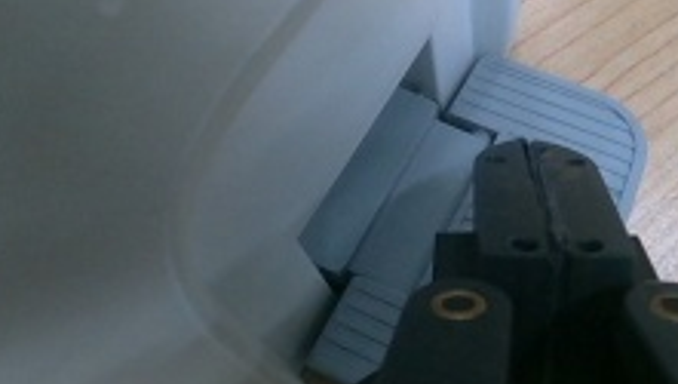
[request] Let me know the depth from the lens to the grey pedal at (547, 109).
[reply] Roughly 4.7 in
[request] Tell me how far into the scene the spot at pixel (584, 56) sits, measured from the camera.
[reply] Roughly 5.3 in
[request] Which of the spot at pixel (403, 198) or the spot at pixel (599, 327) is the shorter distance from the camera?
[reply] The spot at pixel (599, 327)
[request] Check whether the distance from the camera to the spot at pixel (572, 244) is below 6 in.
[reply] Yes
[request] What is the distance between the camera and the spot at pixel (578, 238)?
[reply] Roughly 3.0 in
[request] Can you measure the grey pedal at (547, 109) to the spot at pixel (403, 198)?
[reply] Roughly 1.3 in
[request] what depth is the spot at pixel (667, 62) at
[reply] Roughly 5.1 in
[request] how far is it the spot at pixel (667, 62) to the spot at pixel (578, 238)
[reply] Roughly 2.9 in
